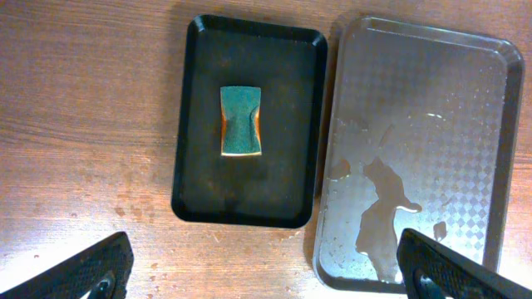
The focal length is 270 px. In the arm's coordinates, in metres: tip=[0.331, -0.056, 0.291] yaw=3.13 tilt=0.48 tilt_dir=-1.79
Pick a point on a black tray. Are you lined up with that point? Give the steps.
Black tray: at (244, 190)
Where the gripper would land: (245, 174)
Offset right in the picture ≈ -0.002 m
Offset up in the picture ≈ -0.024 m
Picture right, in the arm's axes = (cos(yaw), sin(yaw)) = (cos(3.13), sin(3.13)) = (-1.000, 0.012)
Picture up, in the arm's axes = (-sin(yaw), cos(yaw)) = (-0.012, -1.000)
Move = offset right · picture right + offset up · picture up = -0.002 · (-1.000, 0.012) + (-0.024) · (-0.012, -1.000) = (0.002, 0.024) m
Target = tip + move = (0.331, -0.056) + (0.002, 0.024) = (0.333, -0.032) m
Distance to move = √(0.002² + 0.024²) = 0.024 m
Lined up (within 0.02 m)? 0.024 ≥ 0.02, so no
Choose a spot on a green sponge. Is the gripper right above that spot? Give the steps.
Green sponge: at (241, 96)
Where the gripper would land: (245, 174)
Offset right in the picture ≈ -0.007 m
Offset up in the picture ≈ 0.108 m
Picture right, in the arm's axes = (cos(yaw), sin(yaw)) = (cos(3.13), sin(3.13)) = (-1.000, 0.012)
Picture up, in the arm's axes = (-sin(yaw), cos(yaw)) = (-0.012, -1.000)
Move = offset right · picture right + offset up · picture up = -0.007 · (-1.000, 0.012) + 0.108 · (-0.012, -1.000) = (0.006, -0.108) m
Target = tip + move = (0.331, -0.056) + (0.006, -0.108) = (0.337, -0.164) m
Distance to move = √(0.006² + (-0.108)²) = 0.108 m
Lined up (within 0.02 m)? 0.108 ≥ 0.02, so no
